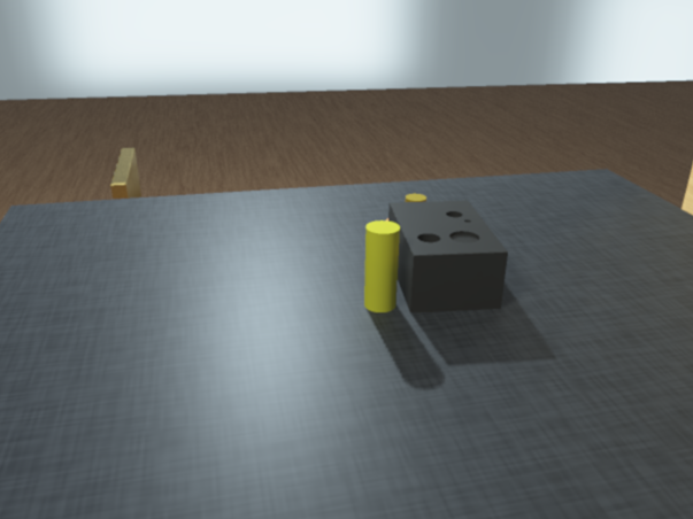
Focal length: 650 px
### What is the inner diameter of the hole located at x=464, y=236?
2.6 centimetres.

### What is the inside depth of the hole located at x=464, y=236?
0.4 centimetres.

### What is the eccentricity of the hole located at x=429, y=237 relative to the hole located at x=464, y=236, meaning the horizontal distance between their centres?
3.2 centimetres.

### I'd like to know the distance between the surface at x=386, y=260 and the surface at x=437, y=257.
4.2 centimetres.

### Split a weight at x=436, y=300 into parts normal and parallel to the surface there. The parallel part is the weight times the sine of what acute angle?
90 degrees.

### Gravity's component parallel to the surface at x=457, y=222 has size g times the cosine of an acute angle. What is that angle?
84 degrees.

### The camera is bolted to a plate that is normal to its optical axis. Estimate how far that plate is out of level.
65 degrees.

